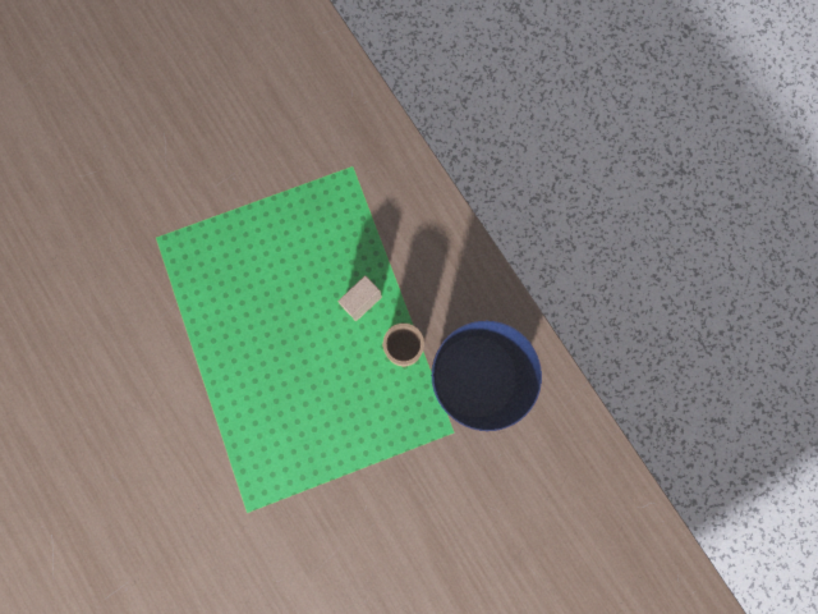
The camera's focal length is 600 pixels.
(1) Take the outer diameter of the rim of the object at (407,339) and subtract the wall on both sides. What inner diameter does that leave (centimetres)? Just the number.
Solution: 4.1
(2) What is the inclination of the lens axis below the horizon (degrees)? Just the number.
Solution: 83
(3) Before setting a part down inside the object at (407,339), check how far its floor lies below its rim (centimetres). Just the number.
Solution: 7.0
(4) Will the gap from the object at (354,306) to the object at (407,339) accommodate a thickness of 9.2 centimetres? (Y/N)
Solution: N
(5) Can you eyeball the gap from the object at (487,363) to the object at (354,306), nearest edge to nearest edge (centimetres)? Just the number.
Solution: 10.0
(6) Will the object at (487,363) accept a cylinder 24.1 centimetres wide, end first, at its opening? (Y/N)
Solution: N
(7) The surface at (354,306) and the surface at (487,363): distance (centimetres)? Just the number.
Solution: 18.9
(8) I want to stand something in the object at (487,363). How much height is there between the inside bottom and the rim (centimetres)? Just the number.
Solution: 10.9
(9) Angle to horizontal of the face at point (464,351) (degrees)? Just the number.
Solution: 0
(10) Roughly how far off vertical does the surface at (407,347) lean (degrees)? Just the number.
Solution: 90
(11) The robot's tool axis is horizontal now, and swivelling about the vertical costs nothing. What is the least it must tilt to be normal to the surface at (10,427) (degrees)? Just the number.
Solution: 90
